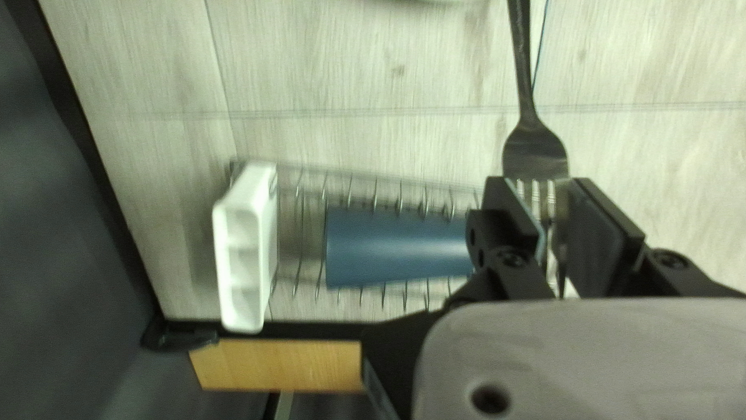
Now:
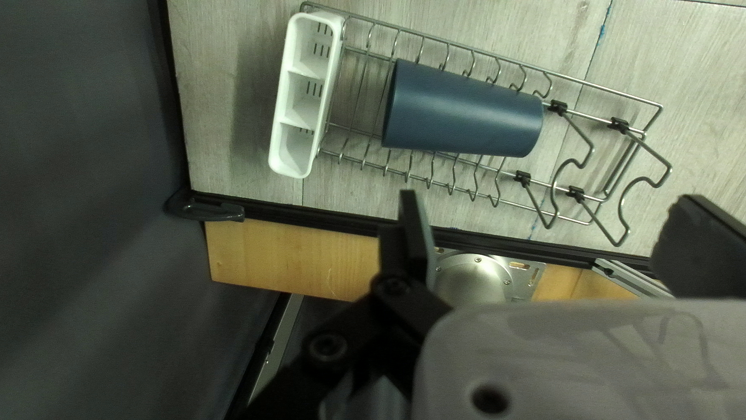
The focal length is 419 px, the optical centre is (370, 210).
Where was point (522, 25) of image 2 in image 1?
[445, 149]
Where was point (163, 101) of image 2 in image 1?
[120, 250]
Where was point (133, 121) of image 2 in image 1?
[92, 284]
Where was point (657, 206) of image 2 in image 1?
hidden
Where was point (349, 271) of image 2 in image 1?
[330, 367]
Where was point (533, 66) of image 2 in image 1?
[462, 189]
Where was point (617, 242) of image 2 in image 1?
hidden
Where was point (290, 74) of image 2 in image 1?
[225, 246]
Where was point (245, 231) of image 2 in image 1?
[224, 347]
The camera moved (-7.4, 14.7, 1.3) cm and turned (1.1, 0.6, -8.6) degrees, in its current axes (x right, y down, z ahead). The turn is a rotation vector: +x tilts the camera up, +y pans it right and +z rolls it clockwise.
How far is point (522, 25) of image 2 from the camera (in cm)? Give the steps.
In image 1: (445, 149)
Lens distortion: small
Without the rotation = (445, 149) rotated by (-1.1, -0.6, 8.6) degrees = (448, 169)
Parallax in y = 169 − 25 = 144 px
Pixels from centre = 169 − 210 = -41 px
Depth = (focal length × move down − pixels from centre × move ahead) ÷ parallax = (419 × 14.7 − (-41) × 1.3) ÷ 144 = (6159.3 − (-53.3)) ÷ 144 = 6212.6 ÷ 144 = 43.1 cm
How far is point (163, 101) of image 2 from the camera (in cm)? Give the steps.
In image 1: (120, 250)
Lens distortion: small
Without the rotation = (120, 250) rotated by (-1.1, -0.6, 8.6) degrees = (110, 220)
Parallax in y = 220 − 101 = 119 px
Pixels from centre = 220 − 210 = 10 px
Depth = (focal length × move down − pixels from centre × move ahead) ÷ parallax = (419 × 14.7 − 10 × 1.3) ÷ 119 = (6159.3 − 13) ÷ 119 = 6146.3 ÷ 119 = 51.6 cm
